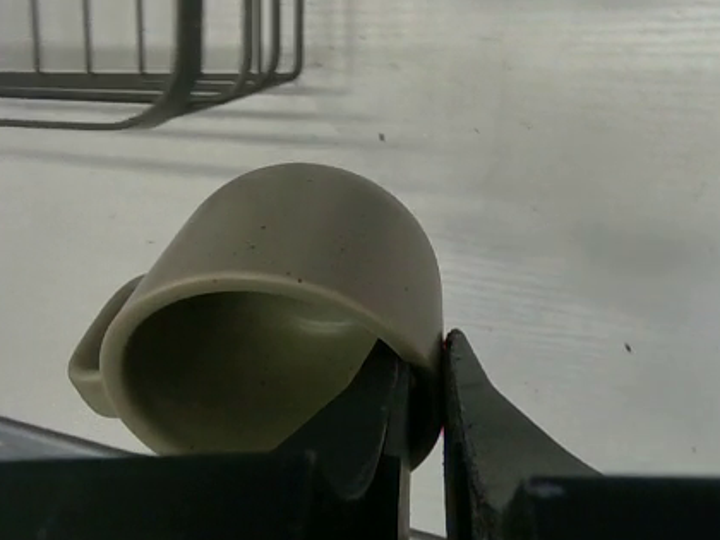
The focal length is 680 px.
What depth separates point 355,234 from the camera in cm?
13.2

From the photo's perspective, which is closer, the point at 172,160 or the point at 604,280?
the point at 604,280

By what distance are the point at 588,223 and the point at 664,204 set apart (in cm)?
2.8

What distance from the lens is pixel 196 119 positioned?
0.31 m

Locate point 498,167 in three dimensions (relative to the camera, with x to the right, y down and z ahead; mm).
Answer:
(53, -40, 255)

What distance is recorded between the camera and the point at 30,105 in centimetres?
35.5

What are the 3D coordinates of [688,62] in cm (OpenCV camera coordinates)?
(11.3, -7.1, 21.8)

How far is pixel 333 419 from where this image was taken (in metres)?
0.10

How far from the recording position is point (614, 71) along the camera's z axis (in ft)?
0.75

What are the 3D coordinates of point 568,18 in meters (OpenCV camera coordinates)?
(0.075, -0.091, 0.232)

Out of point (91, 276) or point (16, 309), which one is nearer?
point (91, 276)

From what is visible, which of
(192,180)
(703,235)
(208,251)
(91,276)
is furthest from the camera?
(91,276)

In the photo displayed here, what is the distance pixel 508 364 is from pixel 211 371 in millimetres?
144

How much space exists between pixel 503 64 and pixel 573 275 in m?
0.08

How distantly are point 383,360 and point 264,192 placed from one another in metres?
0.04

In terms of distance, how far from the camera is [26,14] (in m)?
0.34

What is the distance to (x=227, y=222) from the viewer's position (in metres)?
0.13

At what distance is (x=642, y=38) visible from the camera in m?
0.22

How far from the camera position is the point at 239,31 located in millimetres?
290

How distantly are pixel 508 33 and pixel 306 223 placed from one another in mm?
154

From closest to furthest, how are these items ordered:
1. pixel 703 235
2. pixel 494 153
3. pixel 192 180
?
pixel 703 235
pixel 494 153
pixel 192 180

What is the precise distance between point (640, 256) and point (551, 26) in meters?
0.09
